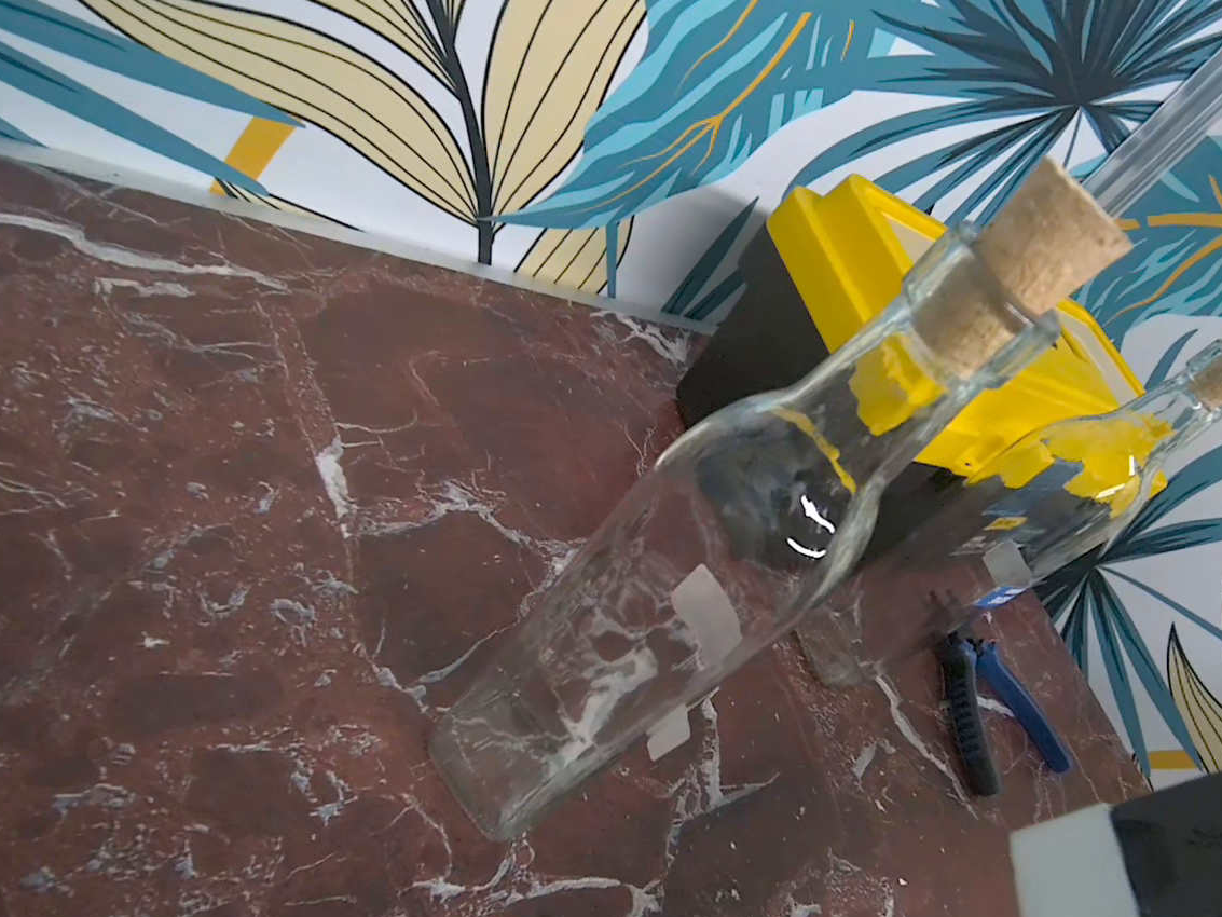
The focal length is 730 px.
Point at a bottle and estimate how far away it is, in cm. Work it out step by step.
Pixel: (735, 536)
Opposite edges: (702, 422), (844, 575)
Size in pixels = √((844 - 702)² + (575 - 422)²) = 209 px
True size ≈ 5.0 cm
Distance = focal length × true size / size in pixels = 730 × 5.0 / 209 = 17.5 cm
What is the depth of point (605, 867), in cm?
31.9
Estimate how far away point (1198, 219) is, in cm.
65.3
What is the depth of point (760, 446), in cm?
17.3
